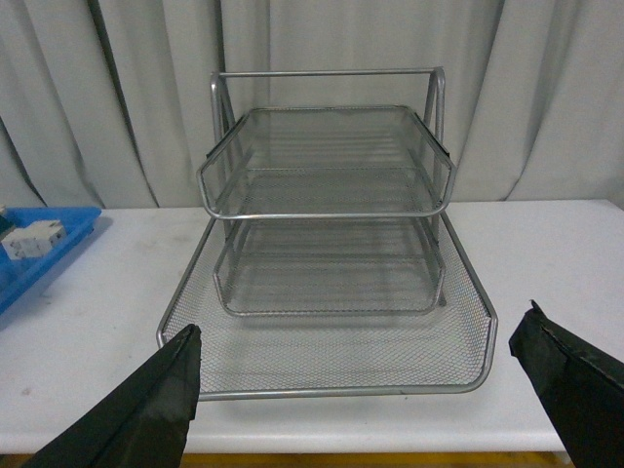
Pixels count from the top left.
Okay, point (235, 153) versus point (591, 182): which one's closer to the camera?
point (235, 153)

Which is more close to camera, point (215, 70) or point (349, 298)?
point (349, 298)

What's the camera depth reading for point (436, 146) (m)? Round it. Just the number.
0.40

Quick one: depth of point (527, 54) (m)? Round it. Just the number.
0.57

